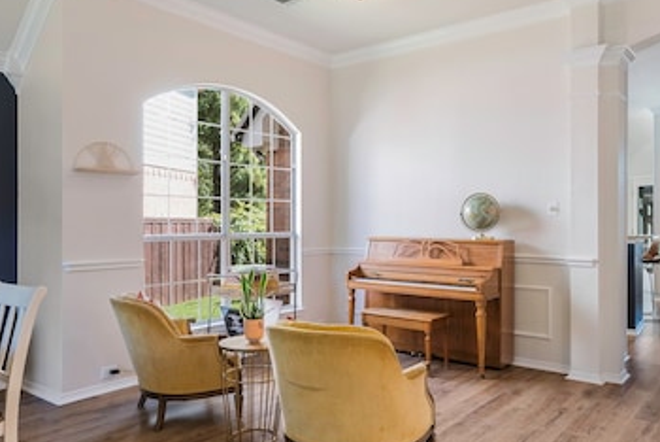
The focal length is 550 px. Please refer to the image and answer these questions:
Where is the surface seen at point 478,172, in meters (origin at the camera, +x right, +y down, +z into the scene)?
(1.38, -0.45, 5.06)

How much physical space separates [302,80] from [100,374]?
3.45 metres

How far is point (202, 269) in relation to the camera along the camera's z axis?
5078mm

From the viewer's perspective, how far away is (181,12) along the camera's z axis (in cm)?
466

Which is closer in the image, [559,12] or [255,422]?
[255,422]

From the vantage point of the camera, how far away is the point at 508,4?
4.58 metres

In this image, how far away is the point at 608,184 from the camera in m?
4.19

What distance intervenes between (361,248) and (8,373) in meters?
3.89

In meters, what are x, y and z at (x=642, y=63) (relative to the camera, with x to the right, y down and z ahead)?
(3.48, -1.75, 6.00)

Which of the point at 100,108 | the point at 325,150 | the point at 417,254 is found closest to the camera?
the point at 100,108

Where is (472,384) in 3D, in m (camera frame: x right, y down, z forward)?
(1.11, 1.27, 4.23)

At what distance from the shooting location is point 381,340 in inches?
93.8

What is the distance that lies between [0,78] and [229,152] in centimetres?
191

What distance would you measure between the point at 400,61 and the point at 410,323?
2.69m

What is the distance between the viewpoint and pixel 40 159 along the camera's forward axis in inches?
166

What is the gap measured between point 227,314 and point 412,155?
2424 millimetres

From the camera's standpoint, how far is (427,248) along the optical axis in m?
4.95

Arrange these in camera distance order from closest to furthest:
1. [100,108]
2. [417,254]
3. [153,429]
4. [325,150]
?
[153,429] → [100,108] → [417,254] → [325,150]

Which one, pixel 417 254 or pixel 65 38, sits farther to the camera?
pixel 417 254

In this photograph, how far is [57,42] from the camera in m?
3.99

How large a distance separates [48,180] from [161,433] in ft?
6.71

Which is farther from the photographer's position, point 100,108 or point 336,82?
point 336,82

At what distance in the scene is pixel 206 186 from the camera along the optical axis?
5128mm
